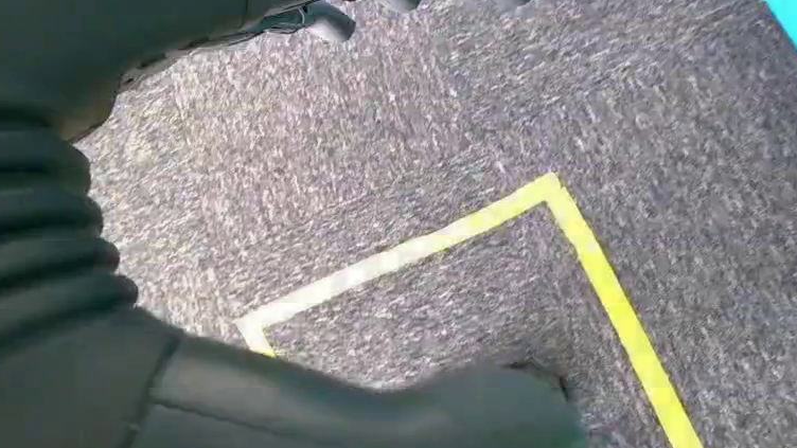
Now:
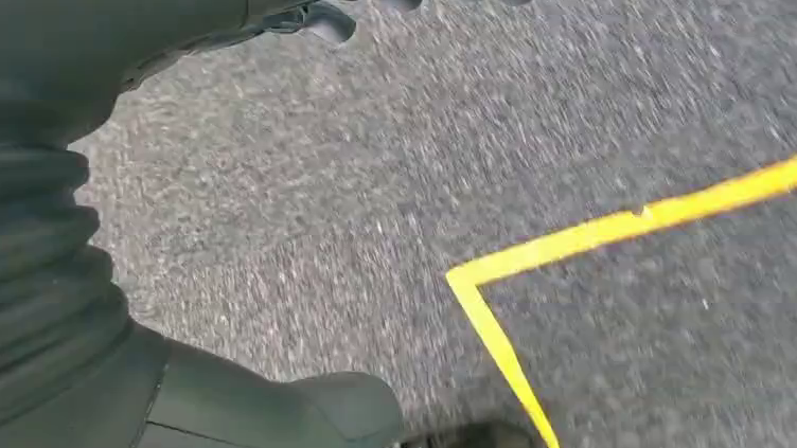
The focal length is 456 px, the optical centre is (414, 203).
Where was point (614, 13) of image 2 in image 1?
out of view
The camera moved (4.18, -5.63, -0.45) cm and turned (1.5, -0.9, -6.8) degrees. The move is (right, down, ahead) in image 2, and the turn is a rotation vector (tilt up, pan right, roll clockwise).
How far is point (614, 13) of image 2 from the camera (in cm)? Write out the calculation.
In image 1: out of view, so can't triangulate
Depth by eye ≈ 57.9 cm
